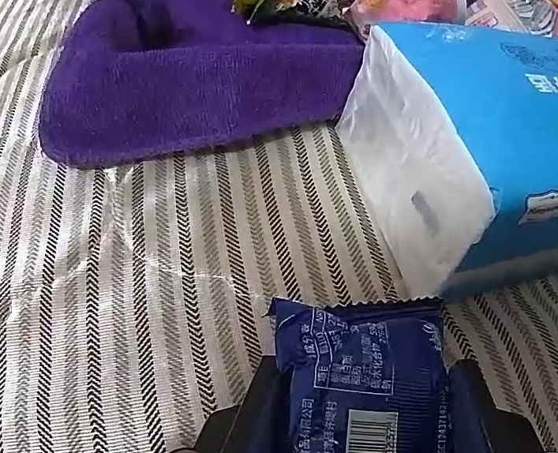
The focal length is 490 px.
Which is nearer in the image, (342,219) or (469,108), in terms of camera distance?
(469,108)

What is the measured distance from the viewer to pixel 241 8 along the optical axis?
232 mm

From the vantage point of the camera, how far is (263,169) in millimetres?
181

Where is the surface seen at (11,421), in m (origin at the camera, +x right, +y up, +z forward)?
(-0.079, -0.053, 0.116)

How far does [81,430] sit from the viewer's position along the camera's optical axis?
11.8cm

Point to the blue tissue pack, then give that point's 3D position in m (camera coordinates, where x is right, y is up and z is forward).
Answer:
(541, 136), at (0.073, 0.026, 0.121)

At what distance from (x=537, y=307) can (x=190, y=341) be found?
11.8cm

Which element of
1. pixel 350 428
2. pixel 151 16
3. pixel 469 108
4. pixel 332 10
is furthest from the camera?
pixel 332 10

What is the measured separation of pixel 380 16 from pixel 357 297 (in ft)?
0.392

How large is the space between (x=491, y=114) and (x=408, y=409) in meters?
0.082

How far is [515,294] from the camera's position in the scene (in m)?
0.155

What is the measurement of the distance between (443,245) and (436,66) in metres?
0.054

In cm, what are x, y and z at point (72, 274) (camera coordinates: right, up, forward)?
(-6.8, -1.5, 14.8)

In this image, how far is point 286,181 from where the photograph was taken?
0.590ft

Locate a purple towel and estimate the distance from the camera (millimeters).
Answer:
(195,80), 164 millimeters

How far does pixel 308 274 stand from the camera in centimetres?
15.6

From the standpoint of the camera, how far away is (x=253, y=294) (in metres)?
0.150

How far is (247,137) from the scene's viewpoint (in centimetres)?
18.2

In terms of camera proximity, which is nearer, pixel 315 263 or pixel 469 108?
pixel 469 108

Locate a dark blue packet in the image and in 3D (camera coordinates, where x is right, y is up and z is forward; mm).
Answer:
[365,414], at (17, -40, 96)
